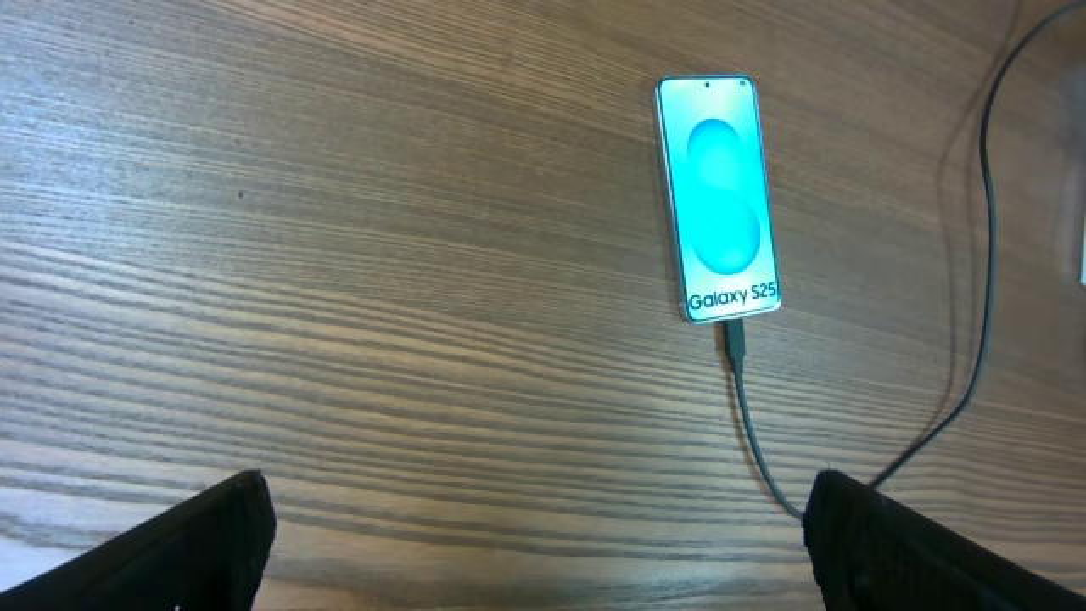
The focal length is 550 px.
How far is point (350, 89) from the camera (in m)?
0.269
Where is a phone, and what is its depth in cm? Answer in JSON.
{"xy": [706, 104], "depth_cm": 32.8}
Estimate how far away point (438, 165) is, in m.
0.283
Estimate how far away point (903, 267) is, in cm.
39.4
